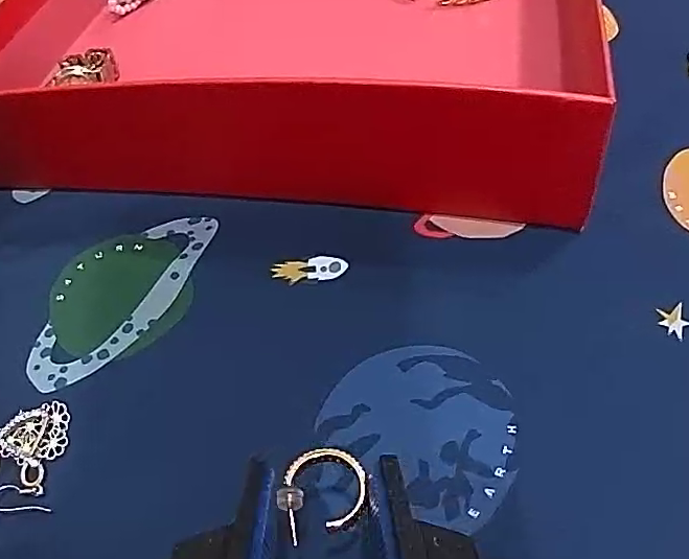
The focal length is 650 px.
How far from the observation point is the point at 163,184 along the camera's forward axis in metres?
0.208

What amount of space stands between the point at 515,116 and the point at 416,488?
94 mm

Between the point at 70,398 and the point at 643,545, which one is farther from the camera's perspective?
the point at 70,398

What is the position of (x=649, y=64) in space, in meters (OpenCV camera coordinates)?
(0.125, -0.090, 0.235)

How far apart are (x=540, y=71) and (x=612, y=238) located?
0.275ft

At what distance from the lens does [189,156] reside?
0.195 m

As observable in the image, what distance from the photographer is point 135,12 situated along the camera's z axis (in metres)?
0.299

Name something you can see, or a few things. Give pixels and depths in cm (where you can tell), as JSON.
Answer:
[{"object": "gold hoop earring", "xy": [332, 490]}, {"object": "red tray", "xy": [259, 135], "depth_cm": 18.1}, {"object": "navy planet-print sheet", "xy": [636, 406], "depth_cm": 15.2}]

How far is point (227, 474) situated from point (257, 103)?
0.322 feet

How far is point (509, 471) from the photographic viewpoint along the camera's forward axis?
0.483 ft

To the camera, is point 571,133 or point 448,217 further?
point 448,217

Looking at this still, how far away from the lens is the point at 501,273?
18.0 centimetres

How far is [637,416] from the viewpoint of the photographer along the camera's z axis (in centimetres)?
15.0

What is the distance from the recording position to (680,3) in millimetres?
263

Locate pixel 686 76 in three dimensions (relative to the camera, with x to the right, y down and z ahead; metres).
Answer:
(0.138, -0.084, 0.228)

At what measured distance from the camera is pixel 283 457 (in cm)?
15.6

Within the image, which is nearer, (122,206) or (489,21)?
(122,206)

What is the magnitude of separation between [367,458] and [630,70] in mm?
185
